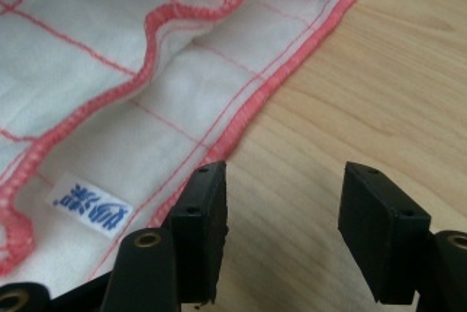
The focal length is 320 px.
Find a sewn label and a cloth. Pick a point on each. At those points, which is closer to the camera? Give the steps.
Sewn label: pixel (77, 198), depth ≈ 11.6 cm
Cloth: pixel (108, 92), depth ≈ 13.7 cm
Comparison: 11.6 < 13.7
Answer: sewn label
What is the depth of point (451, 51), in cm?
17.1
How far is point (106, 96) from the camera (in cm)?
13.5
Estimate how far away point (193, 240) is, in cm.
7.2
